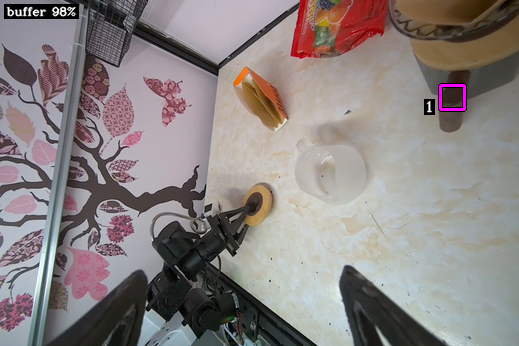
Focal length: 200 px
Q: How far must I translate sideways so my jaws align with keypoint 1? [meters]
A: right by 0.215
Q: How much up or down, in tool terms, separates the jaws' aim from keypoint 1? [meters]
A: up by 0.056
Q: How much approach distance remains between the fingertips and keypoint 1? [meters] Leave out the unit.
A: 0.142
